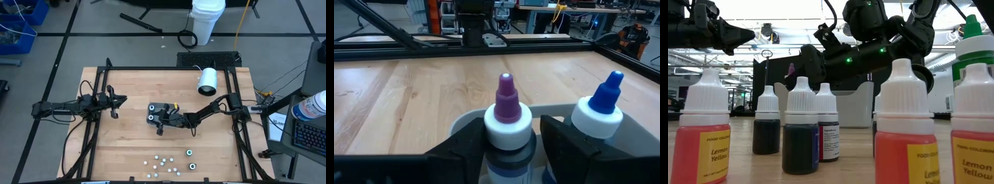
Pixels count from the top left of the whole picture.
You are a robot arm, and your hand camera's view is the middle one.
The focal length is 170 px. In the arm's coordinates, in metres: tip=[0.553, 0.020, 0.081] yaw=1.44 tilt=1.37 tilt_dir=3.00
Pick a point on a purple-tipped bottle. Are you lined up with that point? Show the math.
Purple-tipped bottle: at (507, 118)
Going straight down, the gripper lands at: (513, 120)
Offset right in the picture ≈ -0.006 m
Offset up in the picture ≈ -0.017 m
Picture right, in the arm's axes = (cos(yaw), sin(yaw)) = (cos(1.44), sin(1.44)) = (0.130, 0.991)
Picture up, in the arm's axes = (-sin(yaw), cos(yaw)) = (-0.991, 0.130)
Move = offset right × picture right + offset up × picture up = -0.006 × (0.130, 0.991) + (-0.017) × (-0.991, 0.130) = (0.016, -0.008) m
New position = tip + move = (0.553, 0.020) + (0.016, -0.008) = (0.569, 0.012) m
Length of the move = √(0.016² + (-0.008)²) = 0.018 m
Lined up (within 0.02 m)? 0.018 < 0.02, so yes
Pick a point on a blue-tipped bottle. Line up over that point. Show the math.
Blue-tipped bottle: at (599, 111)
Going straight down, the gripper lands at: (513, 120)
Offset right in the picture ≈ 0.051 m
Offset up in the picture ≈ -0.003 m
Picture right, in the arm's axes = (cos(yaw), sin(yaw)) = (cos(1.44), sin(1.44)) = (0.130, 0.991)
Picture up, in the arm's axes = (-sin(yaw), cos(yaw)) = (-0.991, 0.130)
Move = offset right × picture right + offset up × picture up = 0.051 × (0.130, 0.991) + (-0.003) × (-0.991, 0.130) = (0.010, 0.050) m
New position = tip + move = (0.553, 0.020) + (0.010, 0.050) = (0.563, 0.070) m
Length of the move = √(0.010² + 0.050²) = 0.051 m
Already lined up (within 0.02 m)? 0.051 ≥ 0.02, so no
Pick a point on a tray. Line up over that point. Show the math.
Tray: at (463, 120)
Going straight down, the gripper lands at: (513, 120)
Offset right in the picture ≈ -0.035 m
Offset up in the picture ≈ 0.007 m
Picture right, in the arm's axes = (cos(yaw), sin(yaw)) = (cos(1.44), sin(1.44)) = (0.130, 0.991)
Picture up, in the arm's axes = (-sin(yaw), cos(yaw)) = (-0.991, 0.130)
Move = offset right × picture right + offset up × picture up = -0.035 × (0.130, 0.991) + 0.007 × (-0.991, 0.130) = (-0.011, -0.034) m
New position = tip + move = (0.553, 0.020) + (-0.011, -0.034) = (0.542, -0.014) m
Length of the move = √((-0.011)² + (-0.034)²) = 0.036 m
Already lined up (within 0.02 m)? 0.036 ≥ 0.02, so no
